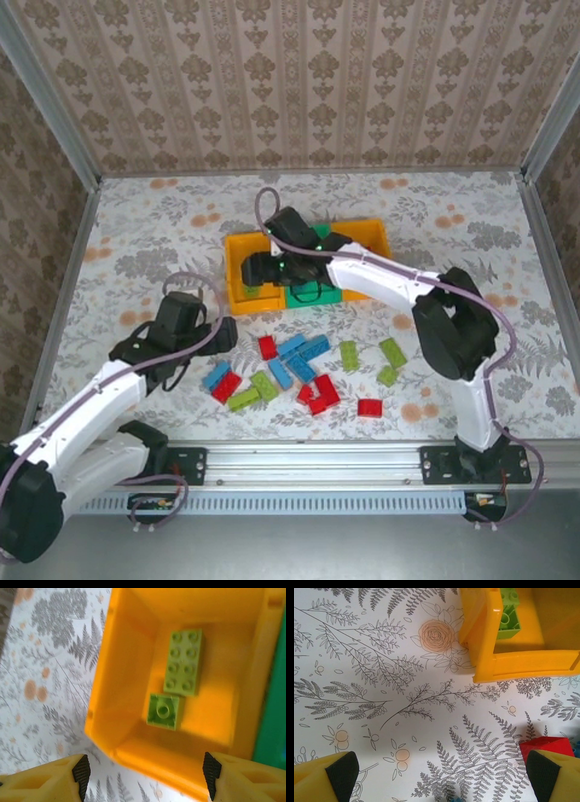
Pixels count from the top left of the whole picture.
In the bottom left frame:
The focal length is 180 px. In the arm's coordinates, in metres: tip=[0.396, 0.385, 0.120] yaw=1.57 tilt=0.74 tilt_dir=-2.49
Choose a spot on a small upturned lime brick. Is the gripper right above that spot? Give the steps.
Small upturned lime brick: pixel (164, 711)
Spot straight below the gripper: (191, 739)
Offset right in the image ≈ -0.021 m
Offset up in the image ≈ 0.029 m
Image right, in the arm's axes = (cos(yaw), sin(yaw)) = (cos(1.57), sin(1.57)) = (0.001, 1.000)
Image up, in the arm's axes = (-sin(yaw), cos(yaw)) = (-1.000, 0.001)
Move = offset right * image right + offset up * image up = -0.021 * (0.001, 1.000) + 0.029 * (-1.000, 0.001) = (-0.029, -0.021) m
New position = tip + move = (0.396, 0.385) + (-0.029, -0.021) = (0.367, 0.364) m
Length of the move = sqrt((-0.029)^2 + (-0.021)^2) = 0.036 m
Lined up (within 0.02 m)? 0.036 >= 0.02, so no
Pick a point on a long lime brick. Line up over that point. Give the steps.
Long lime brick: pixel (183, 662)
Spot straight below the gripper: (191, 739)
Offset right in the image ≈ 0.002 m
Offset up in the image ≈ 0.076 m
Image right, in the arm's axes = (cos(yaw), sin(yaw)) = (cos(1.57), sin(1.57)) = (0.001, 1.000)
Image up, in the arm's axes = (-sin(yaw), cos(yaw)) = (-1.000, 0.001)
Move = offset right * image right + offset up * image up = 0.002 * (0.001, 1.000) + 0.076 * (-1.000, 0.001) = (-0.076, 0.002) m
New position = tip + move = (0.396, 0.385) + (-0.076, 0.002) = (0.320, 0.387) m
Length of the move = sqrt((-0.076)^2 + 0.002^2) = 0.076 m
Lined up before moving (within 0.02 m)? 0.076 >= 0.02, so no
